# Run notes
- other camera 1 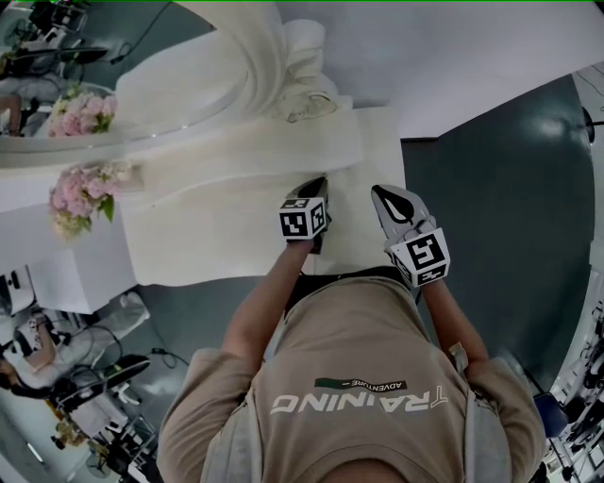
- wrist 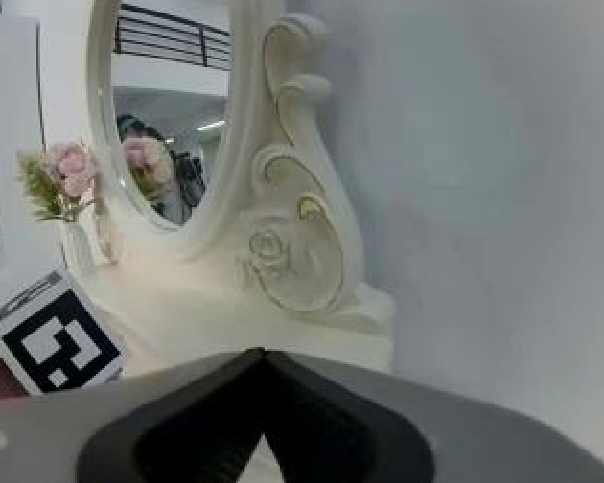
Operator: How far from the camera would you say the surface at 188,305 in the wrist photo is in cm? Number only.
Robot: 41
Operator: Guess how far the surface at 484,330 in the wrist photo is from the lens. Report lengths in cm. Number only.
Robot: 28
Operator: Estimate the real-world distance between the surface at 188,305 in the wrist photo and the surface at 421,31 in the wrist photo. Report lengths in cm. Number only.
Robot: 45
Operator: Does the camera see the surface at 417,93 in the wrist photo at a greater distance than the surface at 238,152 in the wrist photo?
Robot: no
